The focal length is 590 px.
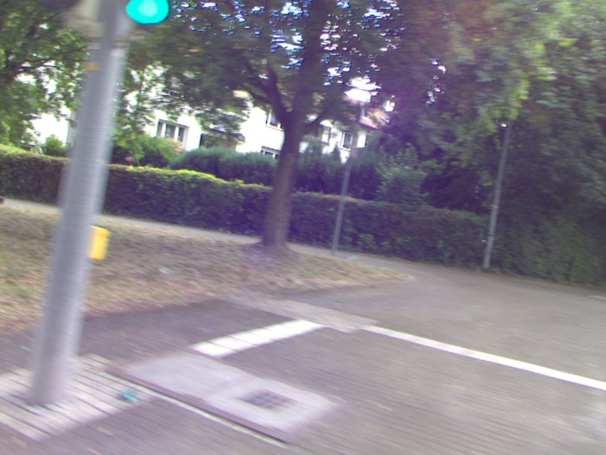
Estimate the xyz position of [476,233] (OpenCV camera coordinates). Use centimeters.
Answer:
(484, 15, 1637)

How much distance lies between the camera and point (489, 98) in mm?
8192

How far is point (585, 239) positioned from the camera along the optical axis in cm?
1783

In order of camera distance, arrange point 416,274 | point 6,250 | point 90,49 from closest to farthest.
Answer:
point 90,49, point 6,250, point 416,274

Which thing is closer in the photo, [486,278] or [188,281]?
[188,281]

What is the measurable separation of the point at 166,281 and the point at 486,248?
427 inches

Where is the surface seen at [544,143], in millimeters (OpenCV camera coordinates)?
(6468, -2175, 15602)

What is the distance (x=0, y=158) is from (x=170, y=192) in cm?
685

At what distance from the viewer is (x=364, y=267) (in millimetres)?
12024

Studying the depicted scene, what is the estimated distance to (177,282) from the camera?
780 cm

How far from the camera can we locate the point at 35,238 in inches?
358

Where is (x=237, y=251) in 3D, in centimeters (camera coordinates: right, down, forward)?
(-115, 41, 1044)

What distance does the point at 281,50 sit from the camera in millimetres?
6988

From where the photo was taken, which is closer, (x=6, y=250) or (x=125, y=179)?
(x=6, y=250)

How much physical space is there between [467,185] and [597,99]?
512cm

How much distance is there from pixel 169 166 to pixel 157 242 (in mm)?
9895

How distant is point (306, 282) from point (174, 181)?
30.9 ft

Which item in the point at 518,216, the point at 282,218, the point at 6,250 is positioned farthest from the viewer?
the point at 518,216

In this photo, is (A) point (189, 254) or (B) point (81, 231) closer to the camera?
(B) point (81, 231)

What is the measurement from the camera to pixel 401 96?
8492 millimetres

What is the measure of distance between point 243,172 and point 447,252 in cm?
681

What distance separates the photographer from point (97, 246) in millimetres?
3723

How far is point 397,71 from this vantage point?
861cm
